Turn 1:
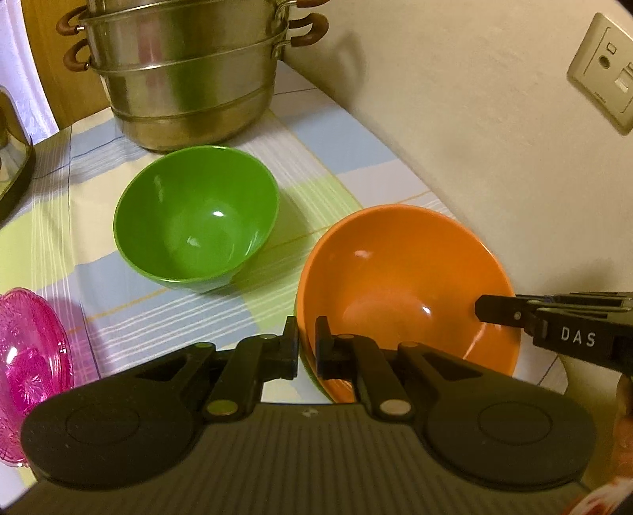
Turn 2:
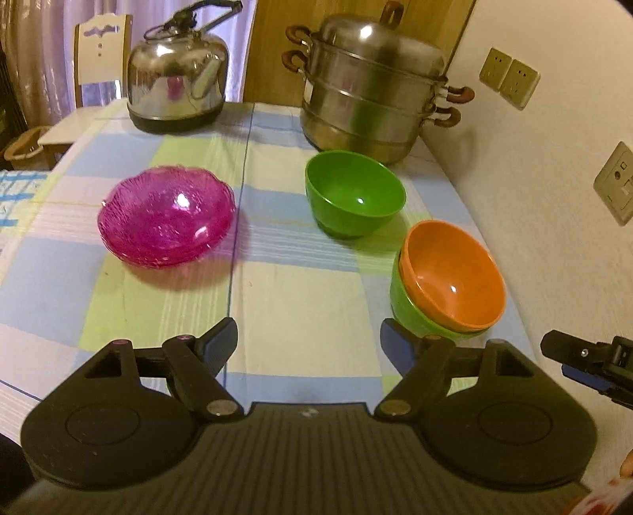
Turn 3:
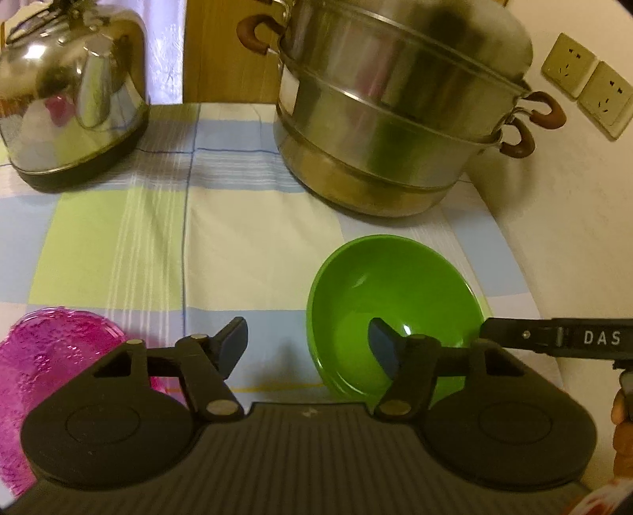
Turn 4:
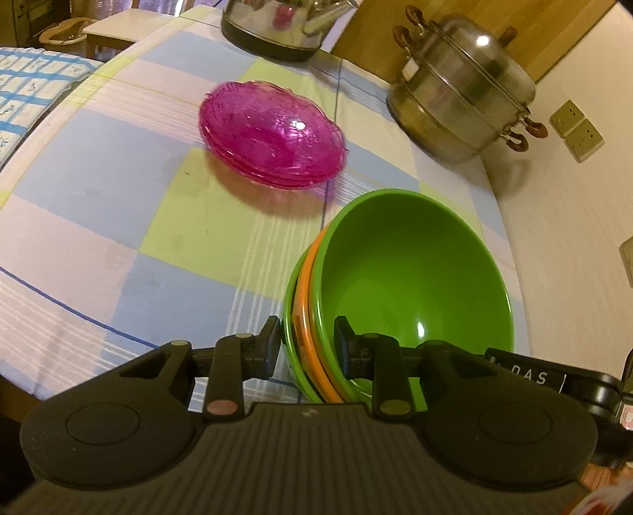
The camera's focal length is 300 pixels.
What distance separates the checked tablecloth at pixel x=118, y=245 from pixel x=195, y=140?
About 16.4 cm.
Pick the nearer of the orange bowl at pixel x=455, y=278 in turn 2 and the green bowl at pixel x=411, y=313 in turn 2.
The green bowl is the nearer one.
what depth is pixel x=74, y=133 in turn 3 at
Approximately 22.7 cm.
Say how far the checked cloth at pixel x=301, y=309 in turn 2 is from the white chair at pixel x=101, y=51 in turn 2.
Just about 168.4 cm.
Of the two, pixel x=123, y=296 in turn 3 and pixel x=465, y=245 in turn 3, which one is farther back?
I'd go with pixel x=465, y=245 in turn 3.
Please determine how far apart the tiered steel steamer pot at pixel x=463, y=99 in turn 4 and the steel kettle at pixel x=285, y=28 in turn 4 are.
Close to 35.3 cm.
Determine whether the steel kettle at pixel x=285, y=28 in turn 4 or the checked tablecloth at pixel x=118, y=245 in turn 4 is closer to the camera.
Closer: the checked tablecloth
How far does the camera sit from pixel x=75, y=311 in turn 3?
About 17.2 cm.
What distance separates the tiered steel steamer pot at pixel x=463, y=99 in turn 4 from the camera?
Maybe 43.8 cm.
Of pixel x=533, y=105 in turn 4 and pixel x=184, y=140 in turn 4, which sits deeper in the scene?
Pixel x=533, y=105 in turn 4 is more distant.
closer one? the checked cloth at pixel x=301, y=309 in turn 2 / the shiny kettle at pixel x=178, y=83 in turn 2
The closer one is the checked cloth.
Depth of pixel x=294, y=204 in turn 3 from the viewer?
Its depth is about 34.2 cm.
